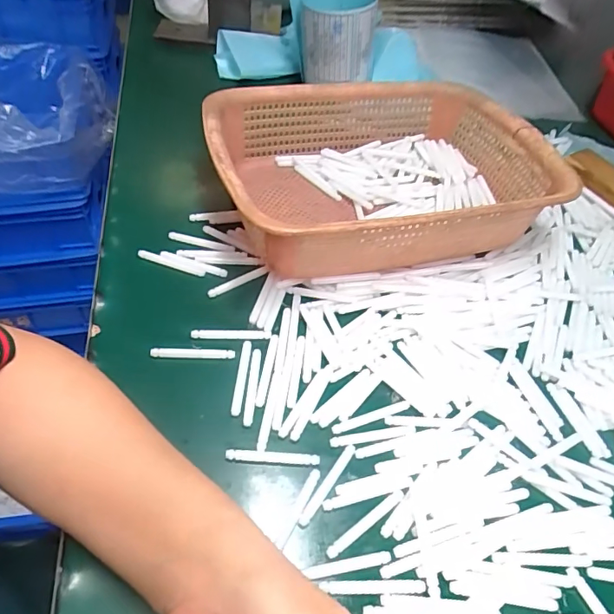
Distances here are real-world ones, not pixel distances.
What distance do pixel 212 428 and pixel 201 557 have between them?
0.371ft

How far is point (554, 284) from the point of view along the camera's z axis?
41.5cm

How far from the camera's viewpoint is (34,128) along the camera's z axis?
0.65m

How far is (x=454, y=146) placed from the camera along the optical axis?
0.51 meters

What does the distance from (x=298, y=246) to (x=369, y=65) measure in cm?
36.3

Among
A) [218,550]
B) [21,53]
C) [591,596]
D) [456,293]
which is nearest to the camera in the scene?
[218,550]

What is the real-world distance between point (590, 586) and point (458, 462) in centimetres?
9.2

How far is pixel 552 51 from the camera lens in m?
0.92

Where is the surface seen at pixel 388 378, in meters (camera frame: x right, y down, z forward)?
(0.058, 0.051, 0.343)

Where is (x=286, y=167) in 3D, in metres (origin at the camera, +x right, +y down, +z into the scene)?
(-0.020, -0.139, 0.481)

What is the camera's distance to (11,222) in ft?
2.44

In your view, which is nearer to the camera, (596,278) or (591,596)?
(591,596)

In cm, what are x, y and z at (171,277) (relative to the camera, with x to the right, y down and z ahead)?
(-11.0, -2.4, 39.0)

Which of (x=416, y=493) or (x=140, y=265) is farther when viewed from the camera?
(x=140, y=265)

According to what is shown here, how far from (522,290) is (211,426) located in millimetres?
273

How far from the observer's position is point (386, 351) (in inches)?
14.13

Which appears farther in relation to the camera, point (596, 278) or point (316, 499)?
point (596, 278)

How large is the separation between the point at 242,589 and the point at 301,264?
23.0cm

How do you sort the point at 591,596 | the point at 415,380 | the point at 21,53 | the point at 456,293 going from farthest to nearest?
the point at 21,53 > the point at 456,293 > the point at 415,380 > the point at 591,596

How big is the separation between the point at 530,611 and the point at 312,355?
195 millimetres

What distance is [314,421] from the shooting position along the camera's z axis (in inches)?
12.56

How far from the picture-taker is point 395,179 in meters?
0.48

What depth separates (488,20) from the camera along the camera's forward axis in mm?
733
